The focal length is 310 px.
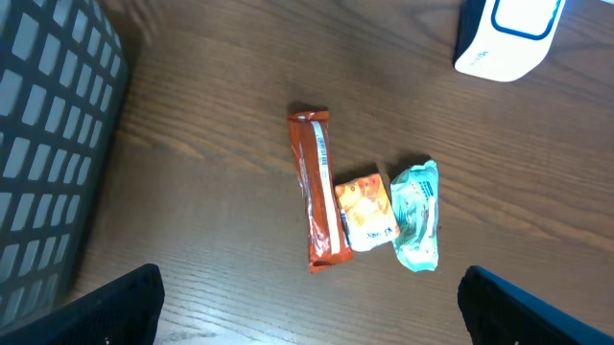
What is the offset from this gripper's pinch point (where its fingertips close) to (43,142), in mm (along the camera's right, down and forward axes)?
(-188, -56, 124)

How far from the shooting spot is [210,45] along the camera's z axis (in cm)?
37.3

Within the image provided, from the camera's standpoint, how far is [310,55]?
1.264 ft

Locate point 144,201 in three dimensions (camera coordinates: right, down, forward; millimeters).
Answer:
(-183, 32, 344)

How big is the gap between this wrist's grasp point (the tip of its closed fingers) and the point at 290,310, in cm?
28.0

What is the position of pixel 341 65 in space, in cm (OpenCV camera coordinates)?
(3.9, -13.4, 38.8)

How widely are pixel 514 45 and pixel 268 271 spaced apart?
1.234 feet

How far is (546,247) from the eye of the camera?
389mm

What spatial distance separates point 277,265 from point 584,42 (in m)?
0.516

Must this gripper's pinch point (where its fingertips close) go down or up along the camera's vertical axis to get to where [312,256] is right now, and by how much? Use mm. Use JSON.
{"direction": "down", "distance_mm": 57}

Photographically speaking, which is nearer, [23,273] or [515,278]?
[23,273]

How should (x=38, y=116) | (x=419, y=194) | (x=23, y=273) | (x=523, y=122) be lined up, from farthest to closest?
1. (x=523, y=122)
2. (x=419, y=194)
3. (x=23, y=273)
4. (x=38, y=116)

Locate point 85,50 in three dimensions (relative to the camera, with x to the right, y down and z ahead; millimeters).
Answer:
(-181, -99, 249)

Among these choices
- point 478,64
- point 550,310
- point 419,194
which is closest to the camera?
point 550,310

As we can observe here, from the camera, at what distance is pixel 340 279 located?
1.172 feet

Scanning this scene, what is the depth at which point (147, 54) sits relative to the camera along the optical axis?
0.363 meters

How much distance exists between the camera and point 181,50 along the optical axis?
36.9 centimetres

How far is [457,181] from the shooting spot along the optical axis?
1.269 ft

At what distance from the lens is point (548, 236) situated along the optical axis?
39.1 cm

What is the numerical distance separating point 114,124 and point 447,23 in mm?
434

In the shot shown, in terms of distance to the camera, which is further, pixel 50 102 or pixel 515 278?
pixel 515 278

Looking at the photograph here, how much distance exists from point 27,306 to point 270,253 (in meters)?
0.210

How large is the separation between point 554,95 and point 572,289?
9.98 inches

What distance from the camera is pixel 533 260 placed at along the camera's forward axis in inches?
15.17

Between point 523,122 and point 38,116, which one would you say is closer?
point 38,116

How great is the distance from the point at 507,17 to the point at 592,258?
1.049ft

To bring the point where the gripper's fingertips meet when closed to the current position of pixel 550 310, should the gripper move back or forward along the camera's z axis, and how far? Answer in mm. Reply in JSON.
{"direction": "back", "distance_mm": 29}
